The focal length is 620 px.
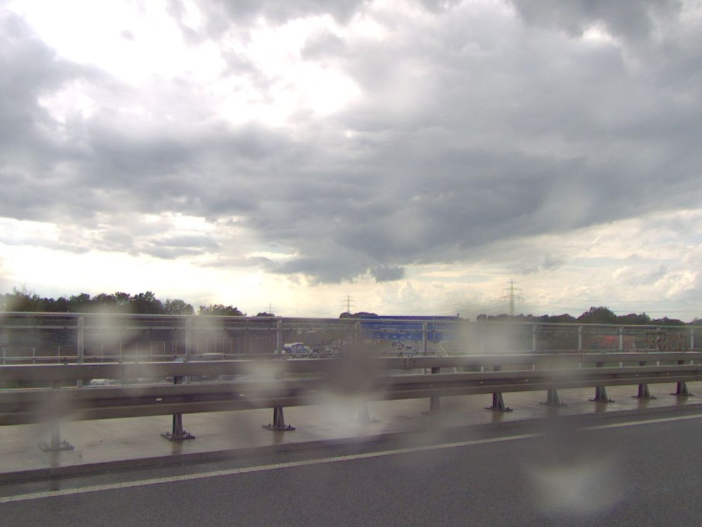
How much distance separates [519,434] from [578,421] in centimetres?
155

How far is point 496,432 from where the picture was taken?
785cm

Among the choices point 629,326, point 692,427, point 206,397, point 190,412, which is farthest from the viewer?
point 629,326

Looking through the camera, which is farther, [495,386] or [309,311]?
[309,311]

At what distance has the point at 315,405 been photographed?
9018mm

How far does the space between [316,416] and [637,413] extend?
5163mm

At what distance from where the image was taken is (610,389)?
40.6ft

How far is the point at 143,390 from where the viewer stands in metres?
6.11

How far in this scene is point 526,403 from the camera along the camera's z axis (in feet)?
33.1

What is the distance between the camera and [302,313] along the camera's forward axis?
11606mm

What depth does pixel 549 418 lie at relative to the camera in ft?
30.2

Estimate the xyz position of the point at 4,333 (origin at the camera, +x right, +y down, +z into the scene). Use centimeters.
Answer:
(-505, 97, 837)

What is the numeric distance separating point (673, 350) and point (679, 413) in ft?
10.8

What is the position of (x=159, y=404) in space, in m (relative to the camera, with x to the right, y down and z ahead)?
(-2.02, 1.42, 6.21)

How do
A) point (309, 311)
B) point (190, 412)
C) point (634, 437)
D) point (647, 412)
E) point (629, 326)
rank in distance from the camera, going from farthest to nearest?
point (629, 326)
point (309, 311)
point (647, 412)
point (634, 437)
point (190, 412)

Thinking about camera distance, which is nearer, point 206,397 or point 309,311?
point 206,397

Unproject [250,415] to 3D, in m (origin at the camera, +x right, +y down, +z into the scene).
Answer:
(-1.25, 1.80, 7.45)

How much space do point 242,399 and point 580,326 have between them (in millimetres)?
12275

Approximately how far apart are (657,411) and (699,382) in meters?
5.10

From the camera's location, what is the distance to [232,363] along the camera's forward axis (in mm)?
7068

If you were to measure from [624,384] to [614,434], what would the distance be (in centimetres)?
606

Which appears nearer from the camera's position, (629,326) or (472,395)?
(472,395)

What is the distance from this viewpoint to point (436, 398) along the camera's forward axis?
10.2 meters
